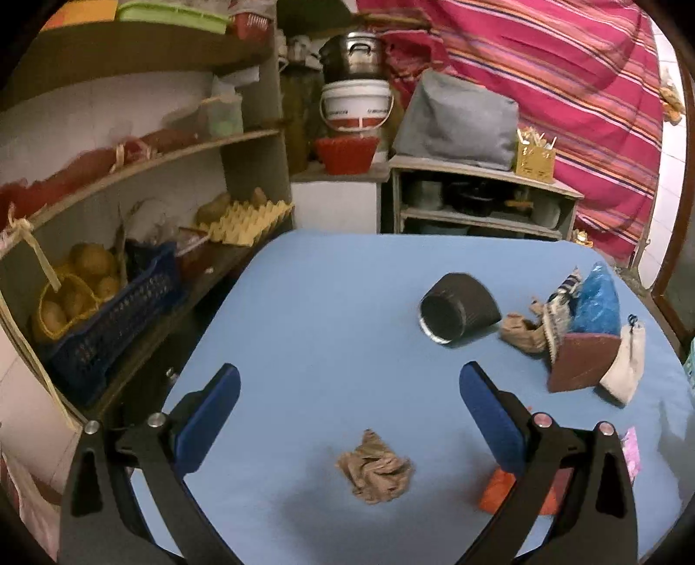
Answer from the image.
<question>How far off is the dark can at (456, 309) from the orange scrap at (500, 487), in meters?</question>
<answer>0.166 metres</answer>
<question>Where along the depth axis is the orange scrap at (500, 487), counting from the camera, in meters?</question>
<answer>0.116 metres</answer>
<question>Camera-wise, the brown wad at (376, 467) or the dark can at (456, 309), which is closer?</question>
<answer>the brown wad</answer>
